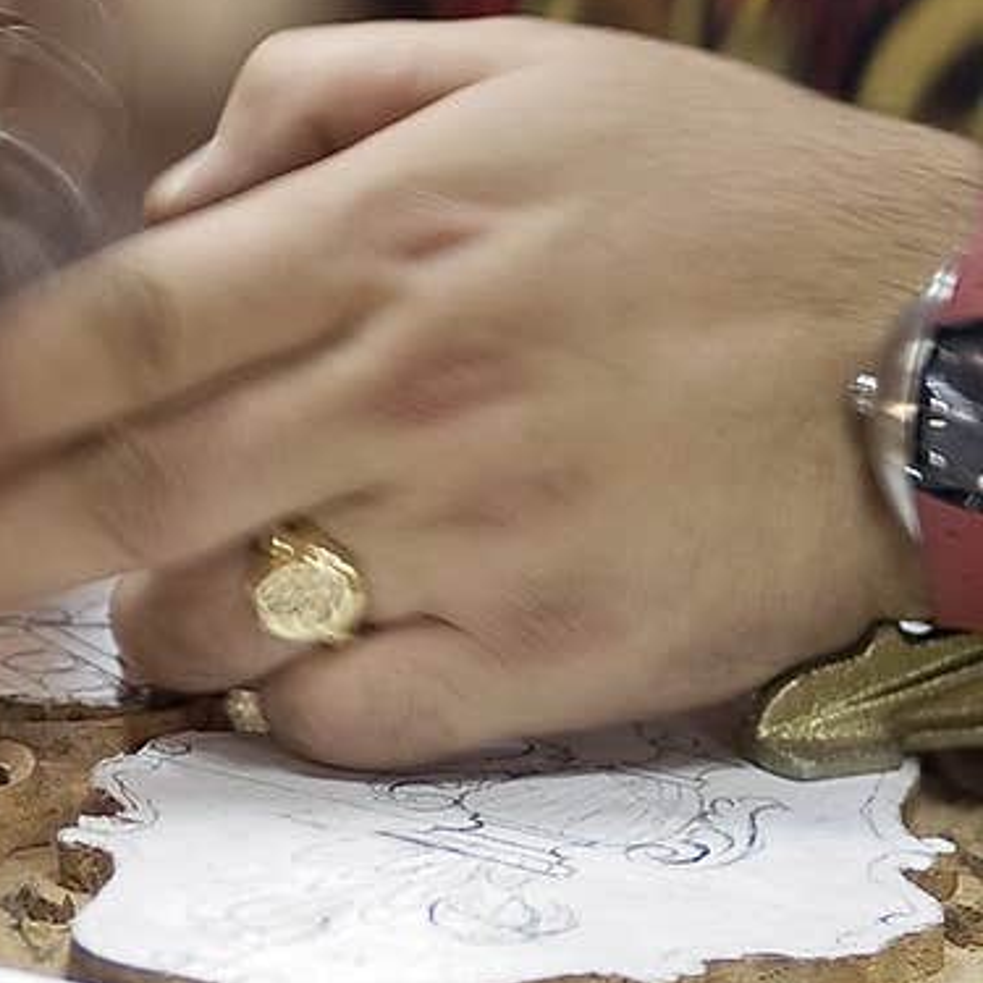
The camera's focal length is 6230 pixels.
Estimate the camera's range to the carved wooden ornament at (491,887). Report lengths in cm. 91.4 centimetres
